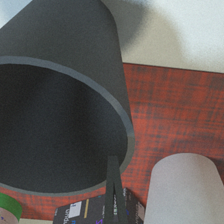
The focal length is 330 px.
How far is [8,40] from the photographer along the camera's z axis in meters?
0.12

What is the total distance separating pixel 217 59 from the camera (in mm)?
211

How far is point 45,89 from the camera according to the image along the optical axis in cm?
20.3

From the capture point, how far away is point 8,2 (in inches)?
7.70

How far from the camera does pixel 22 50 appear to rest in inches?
4.48

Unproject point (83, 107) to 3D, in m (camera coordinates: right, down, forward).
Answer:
(-0.017, -0.002, 0.195)

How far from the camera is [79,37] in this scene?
0.13 metres

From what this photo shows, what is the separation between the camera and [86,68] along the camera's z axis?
0.385 ft

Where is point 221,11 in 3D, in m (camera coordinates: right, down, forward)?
(0.065, -0.059, 0.189)

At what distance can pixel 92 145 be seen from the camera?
173mm

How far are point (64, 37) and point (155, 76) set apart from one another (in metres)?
0.10

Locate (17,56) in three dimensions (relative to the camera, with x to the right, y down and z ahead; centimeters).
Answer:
(-3.1, -1.8, 11.0)

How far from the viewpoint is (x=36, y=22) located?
5.38 inches
